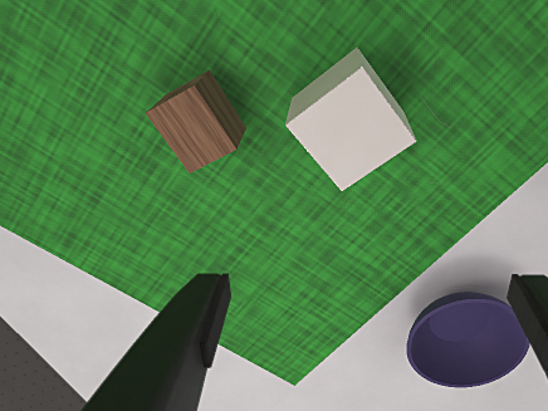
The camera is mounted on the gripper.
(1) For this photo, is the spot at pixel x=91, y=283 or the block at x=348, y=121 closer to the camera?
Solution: The block at x=348, y=121.
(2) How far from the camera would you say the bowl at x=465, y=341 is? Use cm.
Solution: Roughly 35.9 centimetres.
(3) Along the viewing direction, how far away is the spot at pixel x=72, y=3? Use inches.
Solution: Roughly 10.6 inches.
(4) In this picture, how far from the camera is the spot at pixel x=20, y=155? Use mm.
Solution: Roughly 322 millimetres.
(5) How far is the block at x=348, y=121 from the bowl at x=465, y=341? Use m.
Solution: Roughly 0.227 metres.
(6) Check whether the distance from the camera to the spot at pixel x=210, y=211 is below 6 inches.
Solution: No.
